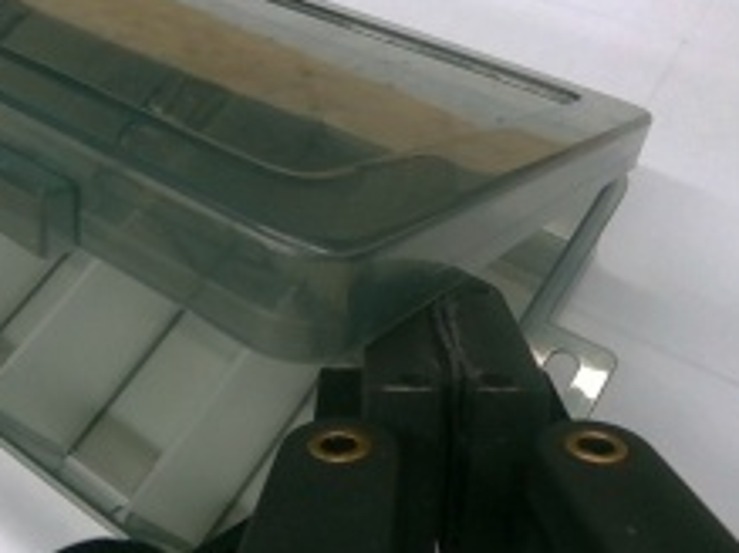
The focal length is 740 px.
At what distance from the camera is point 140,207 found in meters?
0.09

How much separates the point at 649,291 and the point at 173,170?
0.15 meters

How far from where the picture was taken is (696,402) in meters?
0.18

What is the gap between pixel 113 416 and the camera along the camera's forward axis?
0.20 m

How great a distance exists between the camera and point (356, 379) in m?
0.09

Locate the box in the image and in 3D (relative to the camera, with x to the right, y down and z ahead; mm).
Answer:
(42,365), at (-79, 22, 175)

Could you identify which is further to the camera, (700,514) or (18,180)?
(18,180)

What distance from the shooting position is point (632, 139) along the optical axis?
0.17m

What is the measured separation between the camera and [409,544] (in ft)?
0.26

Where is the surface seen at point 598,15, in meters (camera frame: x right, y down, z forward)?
(0.076, -0.087, 0.248)

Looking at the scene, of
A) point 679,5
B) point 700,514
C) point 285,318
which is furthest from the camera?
point 679,5

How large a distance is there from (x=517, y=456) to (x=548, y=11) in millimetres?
210

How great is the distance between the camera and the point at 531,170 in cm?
12.4

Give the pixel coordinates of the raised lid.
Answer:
(207, 96)

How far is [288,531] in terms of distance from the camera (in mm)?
61

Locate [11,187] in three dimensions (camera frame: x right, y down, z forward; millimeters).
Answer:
(-46, -12, 95)

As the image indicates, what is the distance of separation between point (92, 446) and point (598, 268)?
0.481 ft

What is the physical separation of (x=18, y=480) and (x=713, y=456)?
0.590 feet

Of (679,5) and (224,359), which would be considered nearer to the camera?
(224,359)
